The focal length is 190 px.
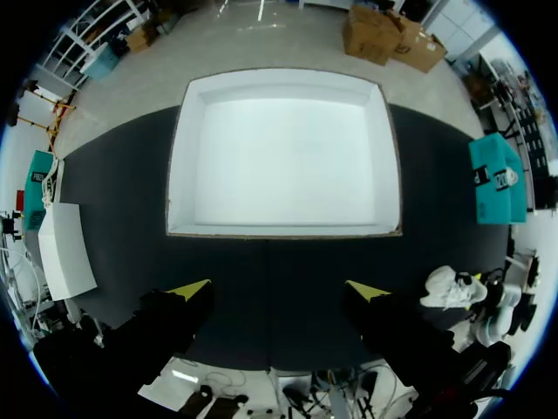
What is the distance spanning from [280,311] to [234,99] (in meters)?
0.472

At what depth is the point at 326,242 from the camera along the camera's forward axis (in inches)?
13.79

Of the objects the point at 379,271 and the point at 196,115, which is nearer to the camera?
the point at 196,115

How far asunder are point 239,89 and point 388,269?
50.7 centimetres

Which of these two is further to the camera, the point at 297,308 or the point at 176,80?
the point at 176,80

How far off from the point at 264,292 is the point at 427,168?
0.496 meters

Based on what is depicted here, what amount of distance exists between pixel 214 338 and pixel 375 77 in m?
0.930

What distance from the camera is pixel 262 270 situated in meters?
0.351

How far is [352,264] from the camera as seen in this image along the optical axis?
35.0cm

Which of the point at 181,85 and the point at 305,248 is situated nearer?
the point at 305,248

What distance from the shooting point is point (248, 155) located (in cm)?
34.9

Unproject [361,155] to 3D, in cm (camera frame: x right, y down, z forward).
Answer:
(17.2, -12.3, 34.8)

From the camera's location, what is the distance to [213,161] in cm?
34.9

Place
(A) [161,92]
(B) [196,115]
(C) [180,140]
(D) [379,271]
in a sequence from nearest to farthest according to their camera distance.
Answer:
(C) [180,140]
(B) [196,115]
(D) [379,271]
(A) [161,92]

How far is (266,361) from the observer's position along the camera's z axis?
13.83 inches

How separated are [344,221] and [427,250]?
0.258 meters

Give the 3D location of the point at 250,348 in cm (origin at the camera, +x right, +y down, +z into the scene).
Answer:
(-6.9, 32.0, 35.1)

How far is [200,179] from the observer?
34.9 centimetres

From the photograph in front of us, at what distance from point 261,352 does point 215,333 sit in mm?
117

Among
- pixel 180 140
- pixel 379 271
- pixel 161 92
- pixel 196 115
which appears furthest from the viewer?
pixel 161 92

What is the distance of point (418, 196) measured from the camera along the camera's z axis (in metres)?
0.349

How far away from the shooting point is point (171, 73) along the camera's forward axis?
0.457 meters

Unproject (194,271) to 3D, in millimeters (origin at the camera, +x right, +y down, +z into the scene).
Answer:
(-181, 121, 352)
